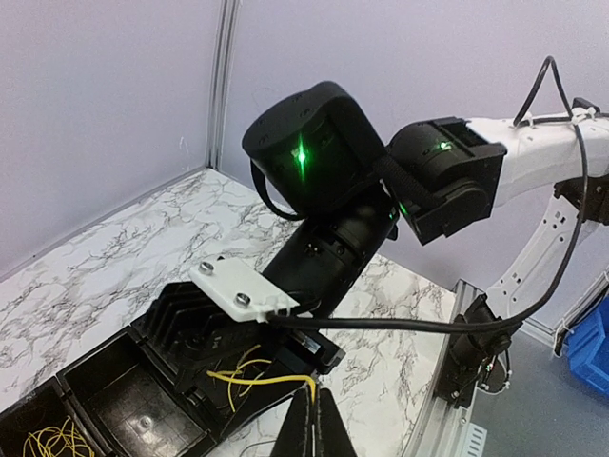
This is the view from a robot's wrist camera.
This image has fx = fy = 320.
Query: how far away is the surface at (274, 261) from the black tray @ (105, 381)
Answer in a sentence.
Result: The distance of the black tray @ (105, 381) from the surface at (274, 261) is about 0.333 m.
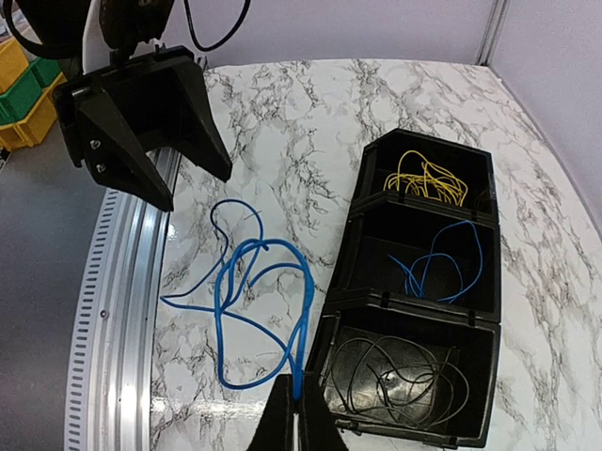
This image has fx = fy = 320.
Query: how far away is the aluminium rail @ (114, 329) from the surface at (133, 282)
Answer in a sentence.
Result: The distance of the surface at (133, 282) from the aluminium rail @ (114, 329) is about 0.068 m.
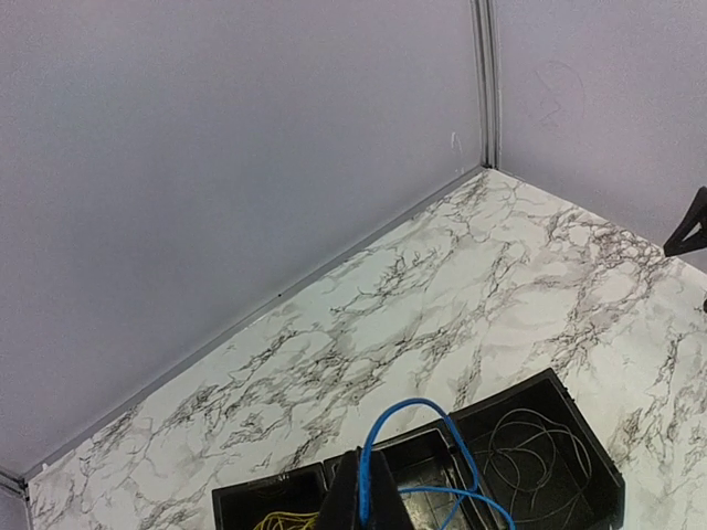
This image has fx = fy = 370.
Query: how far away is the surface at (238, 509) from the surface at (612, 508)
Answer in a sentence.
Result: The distance of the surface at (612, 508) from the surface at (238, 509) is about 0.360 m.
